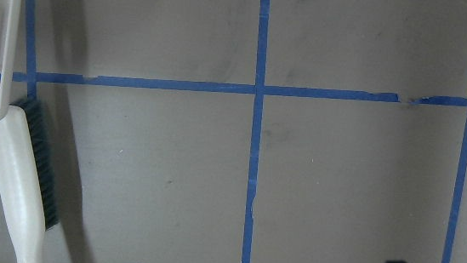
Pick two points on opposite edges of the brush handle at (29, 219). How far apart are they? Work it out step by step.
Actual size ≈ 3.5 cm
Endpoints: (7, 223), (43, 217)
Apparent size = √((43 - 7)² + (223 - 217)²) = 36 px
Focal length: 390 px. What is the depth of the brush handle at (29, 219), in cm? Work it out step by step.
Depth = focal length × actual size / apparent size = 390 × 3.5 / 36 = 37.9 cm
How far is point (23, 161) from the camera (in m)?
0.382
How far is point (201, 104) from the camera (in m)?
0.429
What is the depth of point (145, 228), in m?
0.453
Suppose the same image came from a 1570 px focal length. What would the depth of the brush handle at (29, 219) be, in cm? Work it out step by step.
Depth = focal length × actual size / apparent size = 1570 × 3.5 / 36 = 152.6 cm
